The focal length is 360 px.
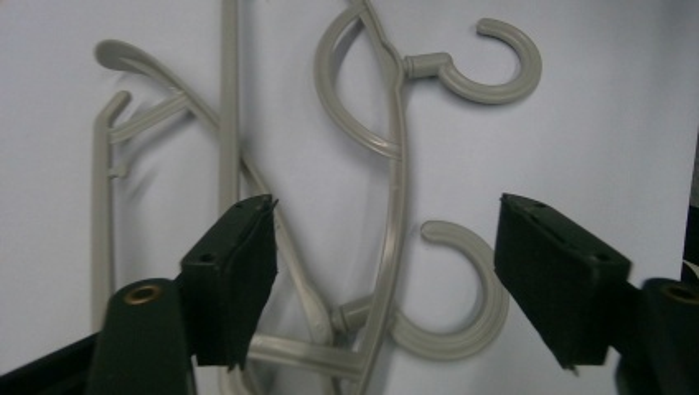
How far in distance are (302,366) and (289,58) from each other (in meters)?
0.185

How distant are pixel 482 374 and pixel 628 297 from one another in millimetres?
105

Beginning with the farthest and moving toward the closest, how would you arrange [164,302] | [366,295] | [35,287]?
[35,287] > [366,295] > [164,302]

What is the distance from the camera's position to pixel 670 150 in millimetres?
181

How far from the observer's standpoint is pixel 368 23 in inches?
8.83

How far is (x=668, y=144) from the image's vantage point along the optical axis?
0.183m

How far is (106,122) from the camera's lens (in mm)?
212

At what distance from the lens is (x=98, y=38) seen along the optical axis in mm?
263

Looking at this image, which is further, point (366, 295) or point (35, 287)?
point (35, 287)

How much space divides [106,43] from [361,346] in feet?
0.780

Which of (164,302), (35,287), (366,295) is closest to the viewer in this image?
(164,302)

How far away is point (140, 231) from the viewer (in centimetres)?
20.1

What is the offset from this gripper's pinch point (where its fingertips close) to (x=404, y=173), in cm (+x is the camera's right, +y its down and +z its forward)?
(1.8, -2.0, 7.0)

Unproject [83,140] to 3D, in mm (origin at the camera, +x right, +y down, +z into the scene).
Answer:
(-173, -37, 229)

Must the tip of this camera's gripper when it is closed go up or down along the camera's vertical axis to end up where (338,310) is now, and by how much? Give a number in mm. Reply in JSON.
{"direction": "down", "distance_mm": 44}

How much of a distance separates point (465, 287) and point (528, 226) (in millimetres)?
91

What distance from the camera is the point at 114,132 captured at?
209 millimetres

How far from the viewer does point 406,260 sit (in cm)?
17.8

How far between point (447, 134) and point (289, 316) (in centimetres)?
12.9

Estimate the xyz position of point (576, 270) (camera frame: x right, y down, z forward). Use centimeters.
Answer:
(4.5, 1.5, 7.1)

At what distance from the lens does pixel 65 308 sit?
0.189m

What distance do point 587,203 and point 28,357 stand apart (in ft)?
0.962

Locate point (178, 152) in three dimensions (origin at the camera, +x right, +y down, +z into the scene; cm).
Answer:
(-10.4, -2.8, 21.8)

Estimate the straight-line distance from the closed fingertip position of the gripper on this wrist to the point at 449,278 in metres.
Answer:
0.076

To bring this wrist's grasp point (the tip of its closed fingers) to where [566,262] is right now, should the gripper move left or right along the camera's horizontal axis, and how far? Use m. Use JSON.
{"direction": "right", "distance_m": 0.035}

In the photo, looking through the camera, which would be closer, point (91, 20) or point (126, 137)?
point (126, 137)
